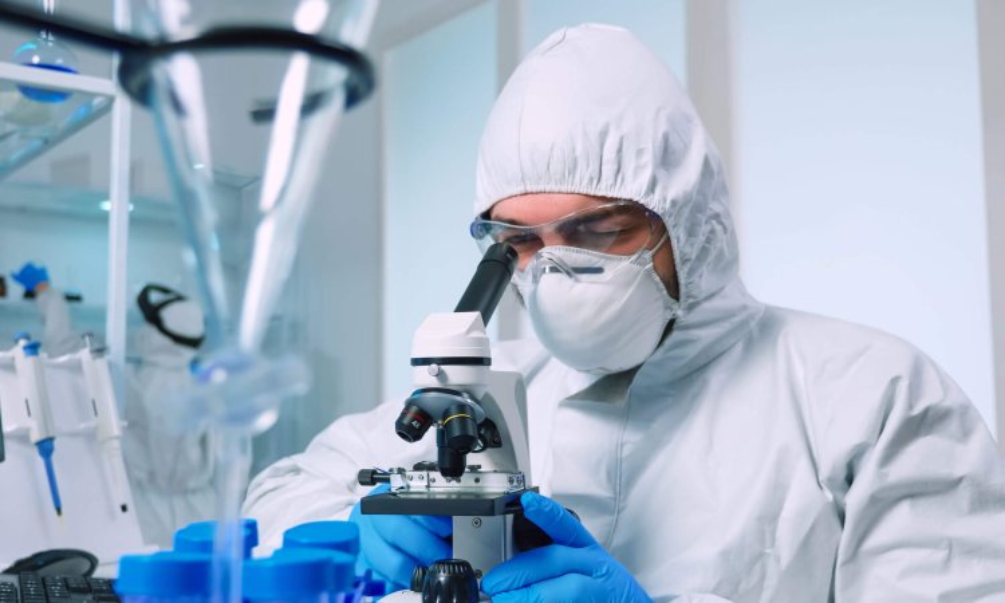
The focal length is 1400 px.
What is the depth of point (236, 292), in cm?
62.2
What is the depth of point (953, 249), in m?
1.625
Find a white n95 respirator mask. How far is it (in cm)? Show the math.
Location: (596, 306)
Opposite edges: (513, 282), (665, 326)
Size in the image = sqrt((665 - 513)^2 + (326 - 282)^2) = 158 px
True size ≈ 13.0 cm
Distance from the camera = focal length * true size / size in the image = 1400 * 13.0 / 158 = 115.2 cm
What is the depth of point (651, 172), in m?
1.163
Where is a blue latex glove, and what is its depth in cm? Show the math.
Location: (399, 542)
Opposite edges: (359, 538), (450, 547)
Size in the image = sqrt((450 - 359)^2 + (547 - 538)^2) = 91 px
True size ≈ 6.8 cm
Distance from the camera = focal length * true size / size in the image = 1400 * 6.8 / 91 = 104.6 cm
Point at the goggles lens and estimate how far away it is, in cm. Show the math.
Location: (575, 231)
Opposite edges: (475, 239), (659, 223)
Size in the image = sqrt((659 - 475)^2 + (239 - 223)^2) = 185 px
True size ≈ 15.5 cm
Distance from the camera = focal length * true size / size in the image = 1400 * 15.5 / 185 = 117.3 cm
